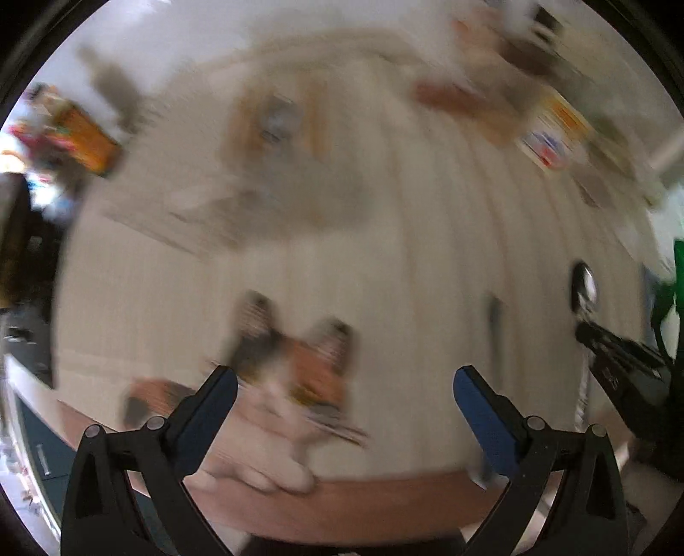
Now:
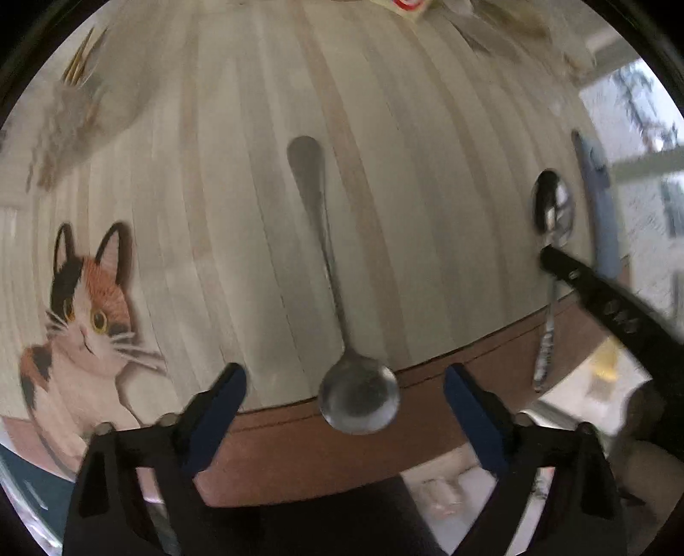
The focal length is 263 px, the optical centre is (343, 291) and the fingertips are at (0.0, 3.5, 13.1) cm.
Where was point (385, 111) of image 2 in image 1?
[536, 277]
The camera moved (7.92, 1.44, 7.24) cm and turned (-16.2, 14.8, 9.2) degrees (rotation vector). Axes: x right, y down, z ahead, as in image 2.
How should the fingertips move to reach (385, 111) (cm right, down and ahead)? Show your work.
Match in image 1: (536, 277)
Lens distortion: too large to triangulate
Estimated depth ≈ 12.0 cm
Right of the camera ≈ 2.3 cm
Down from the camera ≈ -10.0 cm
Offset = (right, down, depth) − fingertips = (2.3, -10.0, 12.0) − (0.0, 3.5, 13.1) = (2.3, -13.5, -1.1) cm
If I closed now, would that point be between the fingertips? no
